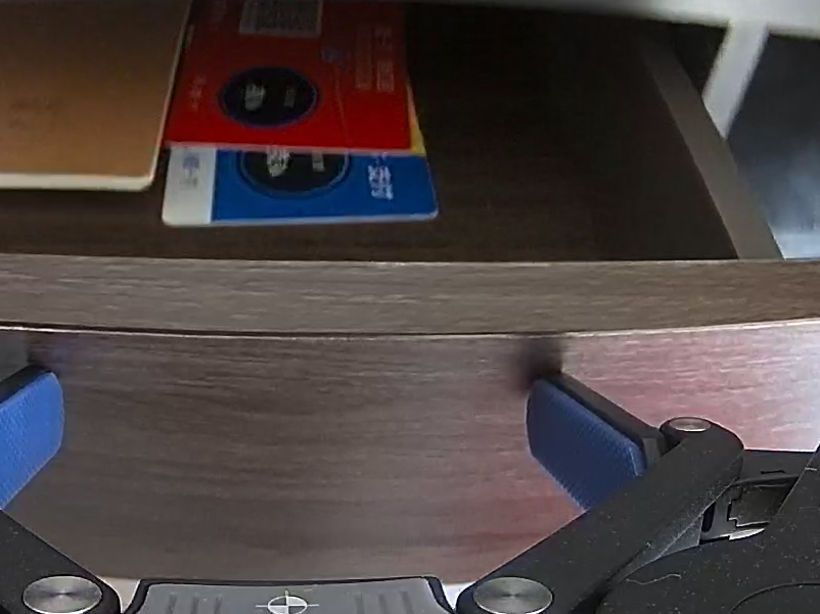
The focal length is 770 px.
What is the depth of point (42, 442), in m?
0.114
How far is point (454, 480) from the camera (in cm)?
14.0
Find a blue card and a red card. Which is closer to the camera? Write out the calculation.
Blue card: at (214, 187), depth ≈ 33.9 cm
Red card: at (310, 76), depth ≈ 39.4 cm
Comparison: 33.9 < 39.4
Closer to the camera: blue card
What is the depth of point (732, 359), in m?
0.122
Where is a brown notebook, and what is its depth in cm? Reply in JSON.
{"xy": [14, 94], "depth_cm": 34.4}
